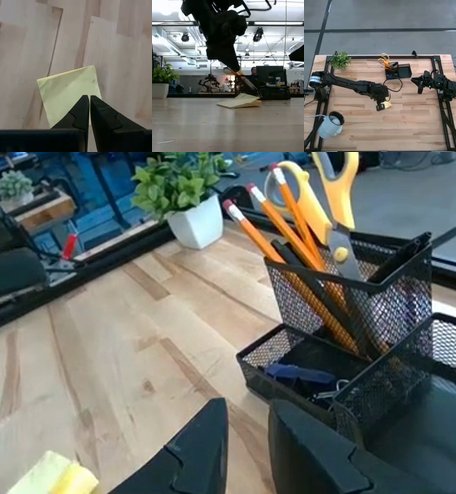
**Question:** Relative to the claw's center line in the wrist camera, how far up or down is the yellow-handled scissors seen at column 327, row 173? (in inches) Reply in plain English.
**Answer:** In the wrist camera image, the vertical offset of the yellow-handled scissors seen at column 327, row 173 from the gripper's pointing line is 3.0 inches up.

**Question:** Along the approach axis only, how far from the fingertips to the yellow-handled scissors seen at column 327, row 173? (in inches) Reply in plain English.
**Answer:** In the gripper's forward direction, the gap from the tips to the yellow-handled scissors seen at column 327, row 173 measures 8.6 inches.

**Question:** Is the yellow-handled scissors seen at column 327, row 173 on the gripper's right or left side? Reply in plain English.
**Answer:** Horizontally, the yellow-handled scissors seen at column 327, row 173 is offset from the gripper to the right.

